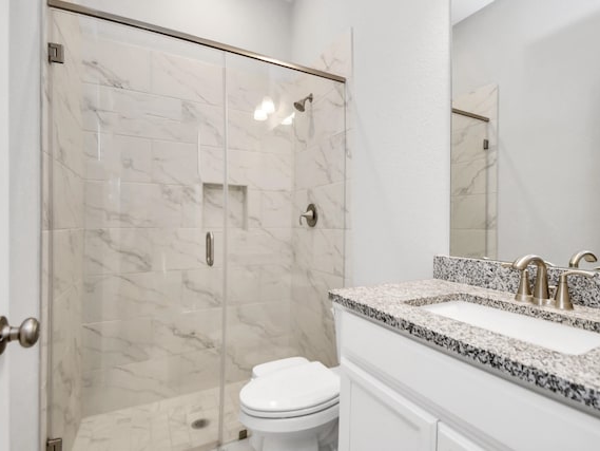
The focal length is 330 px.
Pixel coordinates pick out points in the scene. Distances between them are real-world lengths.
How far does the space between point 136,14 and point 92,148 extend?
1.09 m

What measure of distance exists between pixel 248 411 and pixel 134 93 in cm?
165

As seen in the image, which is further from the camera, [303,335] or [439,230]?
[303,335]

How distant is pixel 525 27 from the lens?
1.05 m

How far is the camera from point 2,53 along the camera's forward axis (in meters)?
0.59

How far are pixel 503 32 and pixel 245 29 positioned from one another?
76.3 inches

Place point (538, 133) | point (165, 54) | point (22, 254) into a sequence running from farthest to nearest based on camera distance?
point (165, 54)
point (22, 254)
point (538, 133)

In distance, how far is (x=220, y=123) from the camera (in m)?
1.86

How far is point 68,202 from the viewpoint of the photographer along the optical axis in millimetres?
1522

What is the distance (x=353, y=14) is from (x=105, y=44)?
1.30m

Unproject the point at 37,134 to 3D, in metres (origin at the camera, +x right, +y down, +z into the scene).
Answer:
(-0.96, -0.33, 1.26)

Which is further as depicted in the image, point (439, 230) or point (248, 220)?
point (248, 220)

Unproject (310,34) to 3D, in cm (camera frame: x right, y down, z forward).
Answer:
(8, -134, 233)

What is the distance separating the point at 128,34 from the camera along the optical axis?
167 cm

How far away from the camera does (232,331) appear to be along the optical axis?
76.5 inches

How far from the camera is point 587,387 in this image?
1.41 feet

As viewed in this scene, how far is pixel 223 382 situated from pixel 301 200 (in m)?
1.14

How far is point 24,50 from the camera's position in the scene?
3.98ft

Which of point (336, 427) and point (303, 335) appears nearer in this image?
point (336, 427)

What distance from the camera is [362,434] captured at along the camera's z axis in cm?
88

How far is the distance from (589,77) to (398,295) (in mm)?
819

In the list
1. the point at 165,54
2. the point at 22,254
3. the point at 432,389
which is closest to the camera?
the point at 432,389

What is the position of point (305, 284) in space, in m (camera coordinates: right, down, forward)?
(0.04, 0.37, 2.06)
